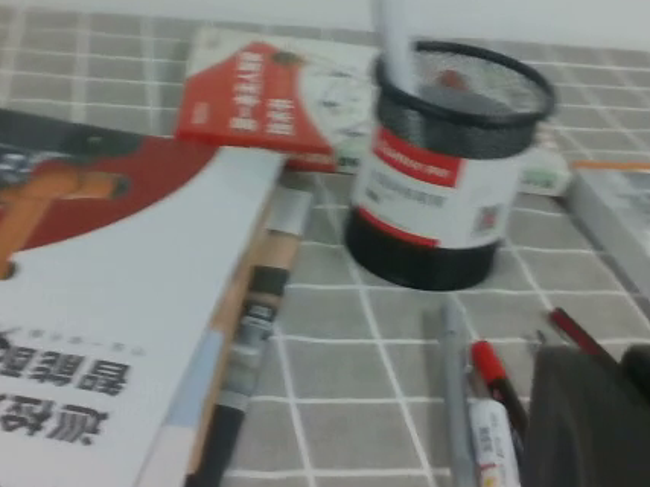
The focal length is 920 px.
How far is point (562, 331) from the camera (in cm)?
45.1
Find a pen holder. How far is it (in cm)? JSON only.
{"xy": [436, 186], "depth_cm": 44.2}
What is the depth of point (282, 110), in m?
0.596
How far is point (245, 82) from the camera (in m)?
0.626
